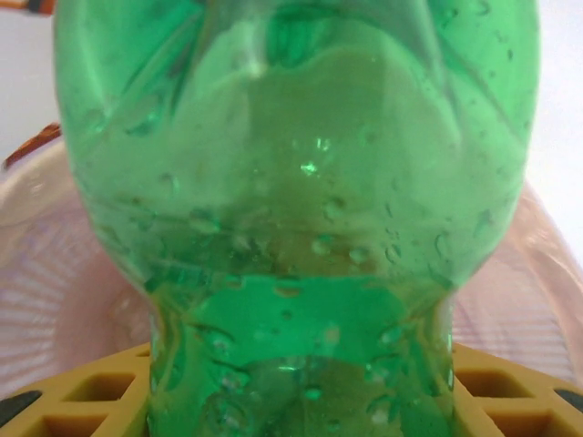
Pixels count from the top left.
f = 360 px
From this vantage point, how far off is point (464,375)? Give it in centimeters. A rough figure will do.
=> Seen from the camera, point (464,375) lies at a depth of 7 cm.
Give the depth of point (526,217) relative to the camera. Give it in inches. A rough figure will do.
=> Point (526,217) lies at roughly 8 in from the camera.
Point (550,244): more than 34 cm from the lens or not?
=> no
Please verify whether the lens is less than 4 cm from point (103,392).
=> no
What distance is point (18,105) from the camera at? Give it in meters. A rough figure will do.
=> In this image, the depth of point (18,105) is roughly 0.24 m.
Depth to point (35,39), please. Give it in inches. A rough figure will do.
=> The estimated depth of point (35,39) from the camera is 9 in.
